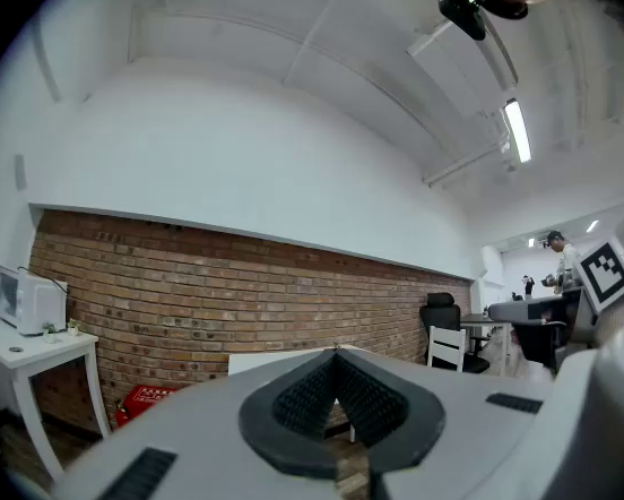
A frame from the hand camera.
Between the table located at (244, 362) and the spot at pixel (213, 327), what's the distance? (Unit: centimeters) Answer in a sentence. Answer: The distance of the table located at (244, 362) from the spot at pixel (213, 327) is about 26.5 cm.
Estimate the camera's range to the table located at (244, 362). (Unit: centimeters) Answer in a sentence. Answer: Relative to the camera, the table located at (244, 362) sits at a depth of 72.1 cm.
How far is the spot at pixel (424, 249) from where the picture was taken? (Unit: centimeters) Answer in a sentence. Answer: In camera coordinates, the spot at pixel (424, 249) has a depth of 164.2 cm.
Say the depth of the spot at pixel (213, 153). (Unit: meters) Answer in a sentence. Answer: Relative to the camera, the spot at pixel (213, 153) sits at a depth of 0.923 m.
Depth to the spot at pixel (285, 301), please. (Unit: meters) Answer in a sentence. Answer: Along the camera's viewing axis, the spot at pixel (285, 301) is 1.032 m out.
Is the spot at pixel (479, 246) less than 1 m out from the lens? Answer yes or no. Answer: no
